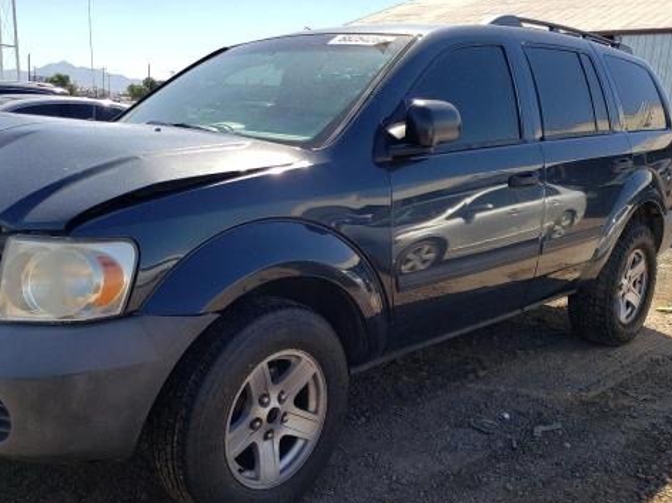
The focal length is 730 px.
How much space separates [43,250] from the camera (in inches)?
84.9

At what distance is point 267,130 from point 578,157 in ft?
6.29

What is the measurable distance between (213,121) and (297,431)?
1.43m

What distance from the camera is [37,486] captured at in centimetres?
280

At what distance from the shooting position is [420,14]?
35.4 m

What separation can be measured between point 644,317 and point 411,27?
2917 millimetres

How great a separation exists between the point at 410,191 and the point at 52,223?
1.46m

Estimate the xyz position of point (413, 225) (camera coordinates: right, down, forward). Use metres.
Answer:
(0.32, -0.11, 3.04)

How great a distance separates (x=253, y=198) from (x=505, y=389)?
2249 millimetres

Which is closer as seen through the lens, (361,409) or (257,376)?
(257,376)

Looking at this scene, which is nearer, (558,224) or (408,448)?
(408,448)

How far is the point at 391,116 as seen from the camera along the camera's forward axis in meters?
3.03

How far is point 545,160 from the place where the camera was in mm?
3824

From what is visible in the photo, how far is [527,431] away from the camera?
362 cm

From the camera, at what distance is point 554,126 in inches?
157

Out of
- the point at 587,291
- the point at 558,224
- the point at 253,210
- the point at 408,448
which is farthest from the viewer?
the point at 587,291

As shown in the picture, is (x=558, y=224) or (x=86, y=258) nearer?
(x=86, y=258)

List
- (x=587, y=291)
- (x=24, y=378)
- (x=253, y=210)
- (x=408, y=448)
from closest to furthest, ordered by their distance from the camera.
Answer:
(x=24, y=378)
(x=253, y=210)
(x=408, y=448)
(x=587, y=291)

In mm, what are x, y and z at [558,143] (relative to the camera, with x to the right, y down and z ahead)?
(1182, -576, 3982)

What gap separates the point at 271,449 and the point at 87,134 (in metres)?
1.37

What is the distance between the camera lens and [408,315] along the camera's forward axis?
316 centimetres

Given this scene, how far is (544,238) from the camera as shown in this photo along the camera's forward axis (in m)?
3.86

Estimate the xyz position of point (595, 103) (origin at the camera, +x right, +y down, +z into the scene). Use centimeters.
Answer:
(153, -88, 444)
